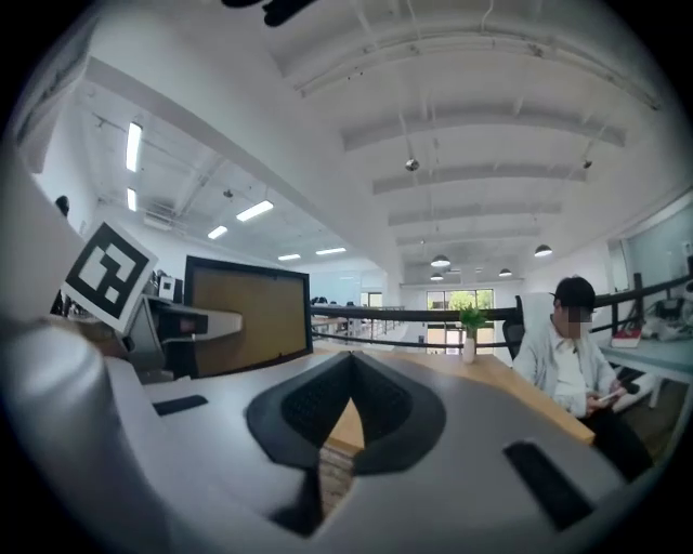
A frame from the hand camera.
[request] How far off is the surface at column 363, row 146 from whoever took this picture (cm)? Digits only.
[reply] 227.0
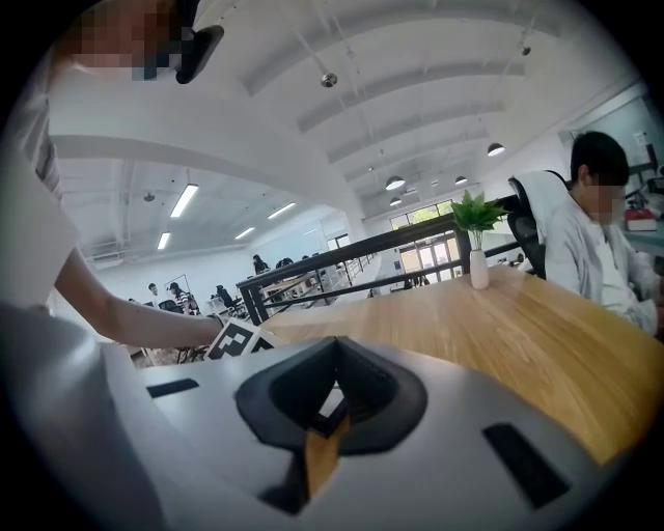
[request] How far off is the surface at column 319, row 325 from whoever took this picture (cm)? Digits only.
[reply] 57.4
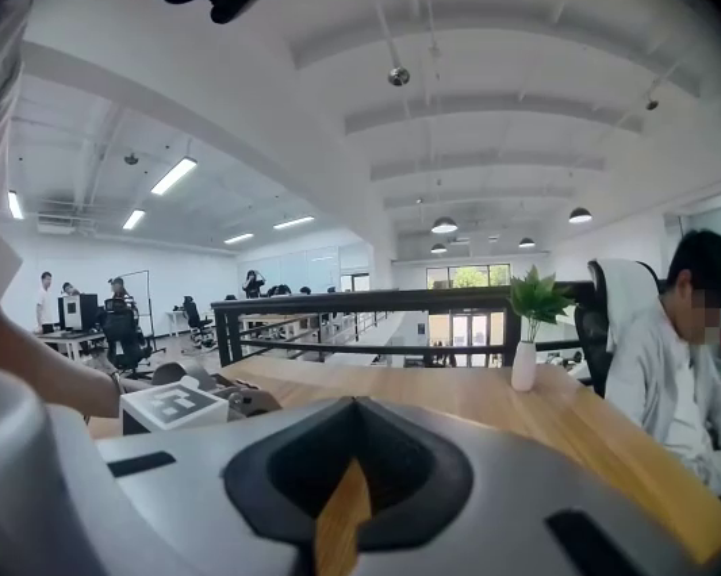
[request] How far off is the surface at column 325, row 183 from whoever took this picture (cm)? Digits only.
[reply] 246.7
